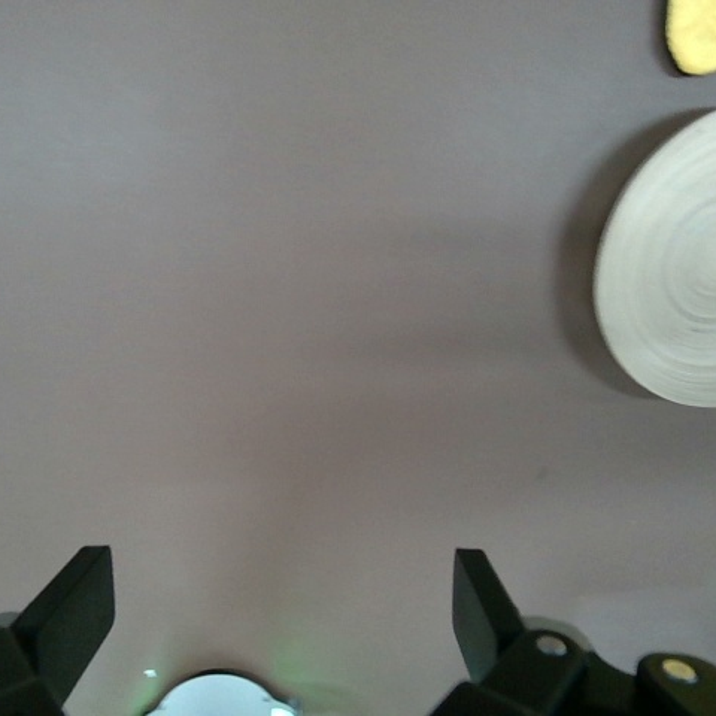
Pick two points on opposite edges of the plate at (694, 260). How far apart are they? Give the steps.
Real size ~ 27.7 cm
Opposite edges: (692, 123), (692, 404)
Size in the image = 404 - 123 = 281 px
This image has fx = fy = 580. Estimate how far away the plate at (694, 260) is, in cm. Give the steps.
Distance = focal length * real size / size in the image = 580 * 27.7 / 281 = 57.2 cm
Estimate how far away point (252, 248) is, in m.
0.548
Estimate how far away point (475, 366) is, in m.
0.609
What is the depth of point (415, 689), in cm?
73.9
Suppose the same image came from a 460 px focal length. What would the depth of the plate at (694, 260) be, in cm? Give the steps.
Distance = focal length * real size / size in the image = 460 * 27.7 / 281 = 45.3 cm
